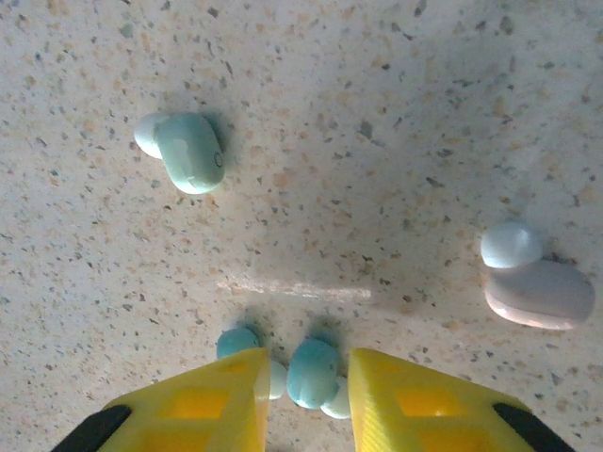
How far back from the lens is the smooth teal earbud seen at (314, 370)?
=> 10.9 cm.
How far back from the lens is the spot at pixel (345, 149)?
=> 9.3 cm.
How far back from the lens is the spot at pixel (369, 54)?
=> 8.4 cm.
How far back from the lens is the spot at pixel (374, 175)?
=> 9.3 cm.
